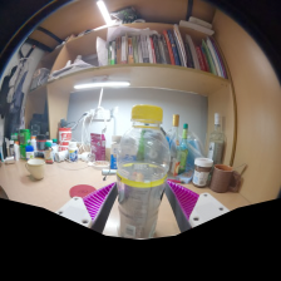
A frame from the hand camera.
> From where this photo was taken, how far away is pixel (141,52)?
[1] 15.5 in
[2] 7.1 in
1
> What's the distance from my viewpoint to pixel (178,195)?
[1] 8.5 in
[2] 1.0 in
[3] 2.0 in
[4] 4.1 in
4
> In this picture, how far from the camera is pixel (135,152)?
[1] 2.9 in
[2] 5.8 in
[3] 4.1 in
3
> I'm wondering how far pixel (135,157) is from pixel (178,195).
[1] 4.7 in
[2] 2.5 in
[3] 1.4 in
2
> Which is closer to where the photo was taken from, pixel (135,119) or pixel (72,193)?
[1] pixel (135,119)
[2] pixel (72,193)
1
> How far apart are pixel (141,52) and pixel (146,128) in real space, point to point?
[1] 19.4 in
[2] 40.4 in
[3] 9.3 in
1
